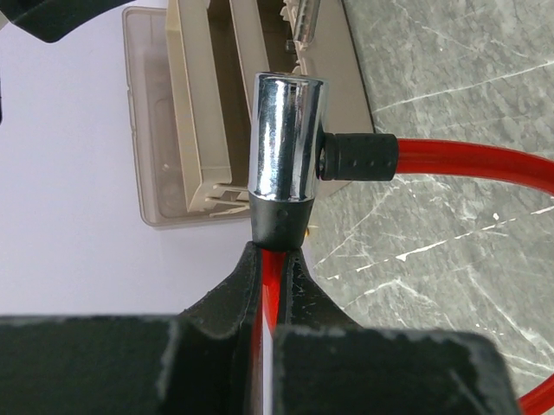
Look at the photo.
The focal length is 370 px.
Which of the spot at pixel (370, 27) or the spot at pixel (241, 312) is the shorter distance from the camera?
A) the spot at pixel (370, 27) B) the spot at pixel (241, 312)
B) the spot at pixel (241, 312)
Which of the spot at pixel (405, 151) or the spot at pixel (100, 130) is the shorter distance from the camera?
A) the spot at pixel (100, 130) B) the spot at pixel (405, 151)
B) the spot at pixel (405, 151)
Which of the spot at pixel (452, 252) or the spot at pixel (251, 70) is the shorter distance from the camera?
A) the spot at pixel (251, 70) B) the spot at pixel (452, 252)
B) the spot at pixel (452, 252)
Let me know whether the spot at pixel (474, 263) is farther from the camera than 30 cm.
A) Yes B) No
A) Yes
Between the spot at pixel (405, 151) and the spot at pixel (452, 252), what's the distance?
A) 35.7 cm B) 59.3 cm
A) 35.7 cm
In three-dimensional space, how far apart are the spot at pixel (370, 27) and the spot at pixel (474, 263)?
A) 36.5 cm B) 17.8 cm
A) 36.5 cm
